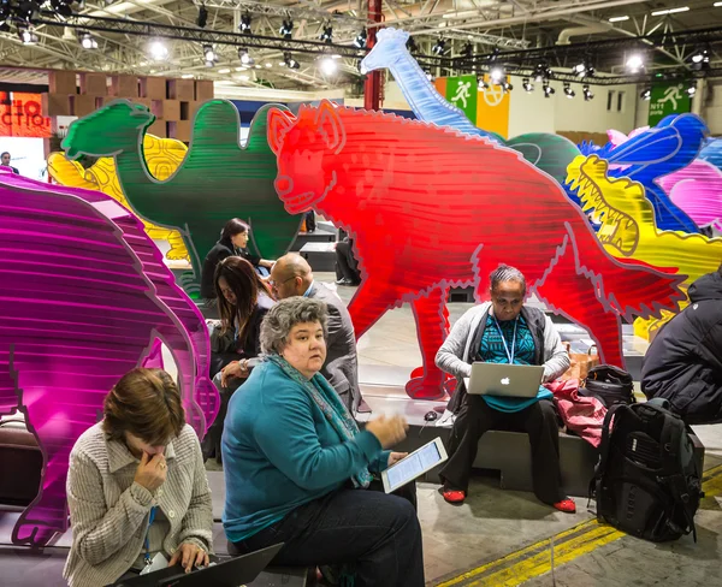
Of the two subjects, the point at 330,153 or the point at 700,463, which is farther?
the point at 330,153

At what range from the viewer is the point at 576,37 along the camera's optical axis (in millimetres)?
19500

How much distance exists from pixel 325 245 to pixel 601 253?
7809mm

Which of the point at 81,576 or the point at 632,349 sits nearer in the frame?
the point at 81,576

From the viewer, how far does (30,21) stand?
11.7 meters

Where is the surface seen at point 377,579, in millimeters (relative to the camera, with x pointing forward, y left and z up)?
(2461, -54, -952)

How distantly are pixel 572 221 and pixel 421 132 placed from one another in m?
1.16

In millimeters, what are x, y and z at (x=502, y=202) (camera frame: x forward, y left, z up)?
(4926, -943, 606)

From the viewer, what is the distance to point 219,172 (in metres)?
6.61

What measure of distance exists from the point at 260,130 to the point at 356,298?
2.06 m

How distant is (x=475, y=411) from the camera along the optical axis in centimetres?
394

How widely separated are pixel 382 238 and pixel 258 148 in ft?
6.54

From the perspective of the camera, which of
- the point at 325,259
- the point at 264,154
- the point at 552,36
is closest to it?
the point at 264,154

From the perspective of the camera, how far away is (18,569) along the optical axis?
2.66 meters

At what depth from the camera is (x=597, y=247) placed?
4.91m

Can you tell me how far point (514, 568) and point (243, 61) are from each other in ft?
45.7

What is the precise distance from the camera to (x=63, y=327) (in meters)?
2.79

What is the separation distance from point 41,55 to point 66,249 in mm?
27550

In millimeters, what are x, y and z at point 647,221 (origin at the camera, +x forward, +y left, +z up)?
(6508, -2528, 631)

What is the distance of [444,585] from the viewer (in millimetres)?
3188

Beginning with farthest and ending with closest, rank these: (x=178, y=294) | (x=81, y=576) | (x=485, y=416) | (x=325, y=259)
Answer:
(x=325, y=259), (x=485, y=416), (x=178, y=294), (x=81, y=576)

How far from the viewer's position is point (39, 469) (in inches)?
122

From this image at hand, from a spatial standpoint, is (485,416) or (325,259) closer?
(485,416)
